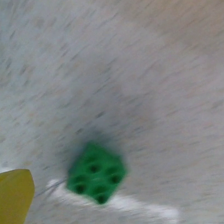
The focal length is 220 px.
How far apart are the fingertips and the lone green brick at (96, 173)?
I'd put it at 5.5 cm.
